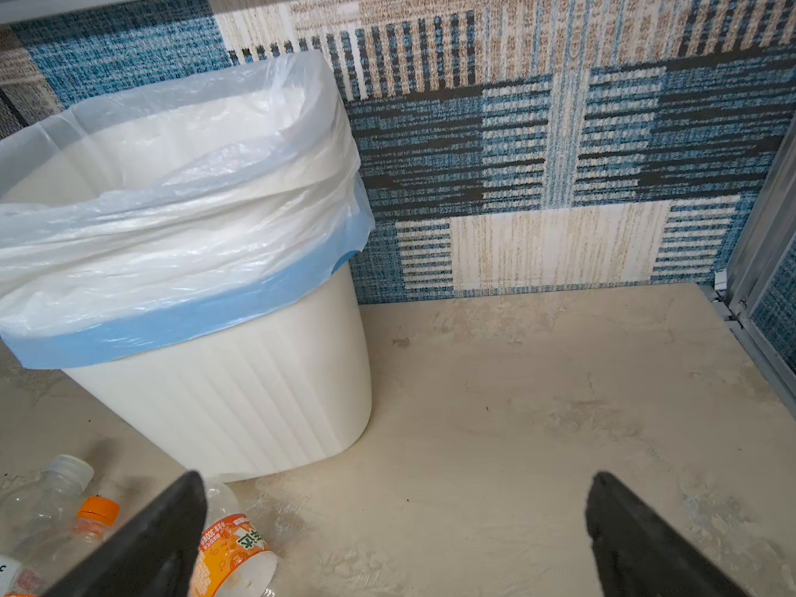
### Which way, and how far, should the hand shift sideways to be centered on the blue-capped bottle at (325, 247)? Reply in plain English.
The camera can't see the blue-capped bottle from here.

### The orange-labelled bottle at (233, 553) on the left side of the tool? Answer yes or no.
Yes.

